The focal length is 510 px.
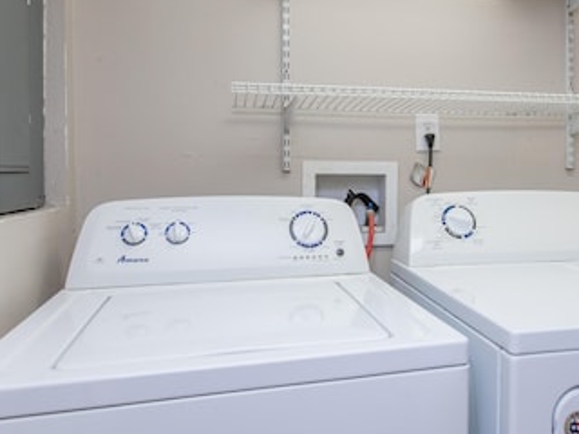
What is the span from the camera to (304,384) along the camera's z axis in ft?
2.33

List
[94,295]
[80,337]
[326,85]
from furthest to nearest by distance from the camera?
[326,85] > [94,295] > [80,337]

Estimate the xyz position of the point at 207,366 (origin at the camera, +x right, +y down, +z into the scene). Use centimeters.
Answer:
(-10, 19, 70)

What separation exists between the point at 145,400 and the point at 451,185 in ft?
3.98

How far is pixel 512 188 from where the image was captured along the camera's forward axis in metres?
1.63

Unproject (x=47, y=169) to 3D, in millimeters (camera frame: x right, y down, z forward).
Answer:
(-607, -132, 1440)

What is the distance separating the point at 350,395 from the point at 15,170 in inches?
35.8

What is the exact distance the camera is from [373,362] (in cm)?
72

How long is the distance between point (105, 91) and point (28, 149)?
0.29 meters

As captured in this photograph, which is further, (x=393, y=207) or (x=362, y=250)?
(x=393, y=207)

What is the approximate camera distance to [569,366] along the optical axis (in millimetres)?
762

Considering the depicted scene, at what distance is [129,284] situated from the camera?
1.19 meters

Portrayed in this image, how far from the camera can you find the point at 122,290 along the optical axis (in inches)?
46.1

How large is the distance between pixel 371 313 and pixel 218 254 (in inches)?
17.3

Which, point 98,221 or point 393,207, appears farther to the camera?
point 393,207

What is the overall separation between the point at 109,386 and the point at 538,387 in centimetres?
61

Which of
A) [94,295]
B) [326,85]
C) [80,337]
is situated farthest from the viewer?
[326,85]

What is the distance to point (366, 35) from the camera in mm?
1544

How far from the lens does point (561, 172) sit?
165 centimetres

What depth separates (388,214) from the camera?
159 centimetres

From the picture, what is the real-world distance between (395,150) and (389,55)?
1.01ft

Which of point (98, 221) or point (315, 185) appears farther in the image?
point (315, 185)

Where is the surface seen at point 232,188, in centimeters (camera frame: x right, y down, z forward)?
(-16, -9, 156)
